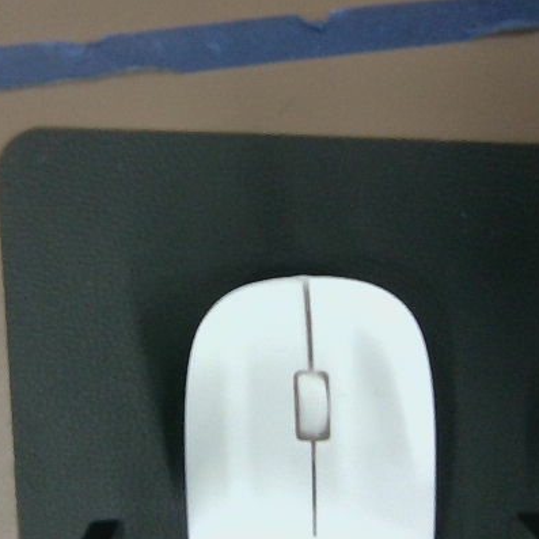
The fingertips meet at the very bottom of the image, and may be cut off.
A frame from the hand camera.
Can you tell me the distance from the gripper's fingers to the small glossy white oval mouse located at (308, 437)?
0.03 metres
